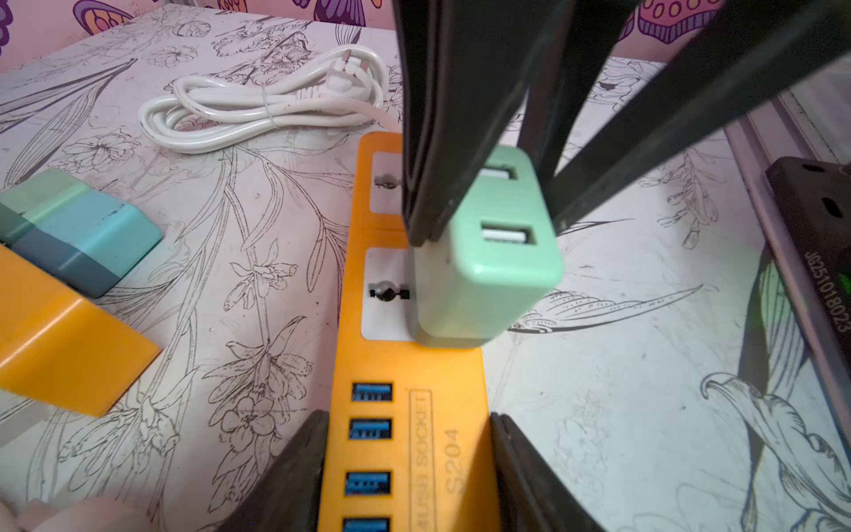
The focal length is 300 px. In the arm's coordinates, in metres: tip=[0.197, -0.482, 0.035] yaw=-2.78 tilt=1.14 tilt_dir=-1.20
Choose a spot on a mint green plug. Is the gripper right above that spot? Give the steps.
Mint green plug: at (492, 267)
Going straight down, the gripper lands at: (412, 429)
Gap right in the picture ≈ 0.017 m
Gap up in the picture ≈ 0.017 m
Picture right, in the arm's axes = (cos(yaw), sin(yaw)) = (cos(-2.78), sin(-2.78)) = (-0.935, -0.354)
Picture up, in the arm's axes = (-sin(yaw), cos(yaw)) = (0.354, -0.935)
Move = gap right × picture right + gap up × picture up = 0.017 × (-0.935, -0.354) + 0.017 × (0.354, -0.935) = (-0.010, -0.022) m
New position = tip + move = (0.197, -0.482) + (-0.010, -0.022) = (0.187, -0.504) m
Distance to move = √((-0.010)² + (-0.022)²) = 0.024 m
Lined up (within 0.02 m)? 0.024 ≥ 0.02, so no
